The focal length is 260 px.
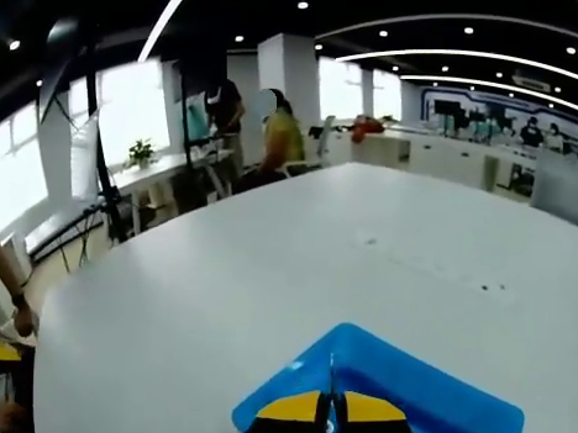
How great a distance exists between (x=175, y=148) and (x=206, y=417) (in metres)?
4.725

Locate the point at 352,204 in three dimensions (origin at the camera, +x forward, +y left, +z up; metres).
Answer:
(0.606, -0.148, 0.031)

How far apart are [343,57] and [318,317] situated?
591.5 cm

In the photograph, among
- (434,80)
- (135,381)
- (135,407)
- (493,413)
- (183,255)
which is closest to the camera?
(493,413)

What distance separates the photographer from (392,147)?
3299 mm

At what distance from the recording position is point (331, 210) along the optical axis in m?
0.579

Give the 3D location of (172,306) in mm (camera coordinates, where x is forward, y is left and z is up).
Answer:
(323, 166, -116)

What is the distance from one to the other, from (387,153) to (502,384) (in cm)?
345.7

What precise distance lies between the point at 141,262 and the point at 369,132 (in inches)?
115.94

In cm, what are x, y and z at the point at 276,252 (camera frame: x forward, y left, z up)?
(42.9, 2.2, -5.9)

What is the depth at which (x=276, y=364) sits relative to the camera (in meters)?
0.221

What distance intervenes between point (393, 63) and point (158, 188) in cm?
552.2

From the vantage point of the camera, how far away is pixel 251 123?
464.6 cm

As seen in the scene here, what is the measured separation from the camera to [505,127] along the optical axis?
358.8 centimetres

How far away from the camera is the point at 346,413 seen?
6.8 cm

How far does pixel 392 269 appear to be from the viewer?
34.5 cm

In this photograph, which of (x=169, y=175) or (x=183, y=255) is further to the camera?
(x=169, y=175)

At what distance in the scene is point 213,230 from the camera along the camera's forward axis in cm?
55.2

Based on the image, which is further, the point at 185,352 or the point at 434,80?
the point at 434,80

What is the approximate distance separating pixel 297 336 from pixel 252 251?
0.211 m

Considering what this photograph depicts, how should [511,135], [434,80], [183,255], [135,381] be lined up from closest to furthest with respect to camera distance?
[135,381] < [183,255] < [511,135] < [434,80]

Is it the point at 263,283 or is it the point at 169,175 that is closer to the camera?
the point at 263,283

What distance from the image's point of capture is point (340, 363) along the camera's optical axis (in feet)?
0.635
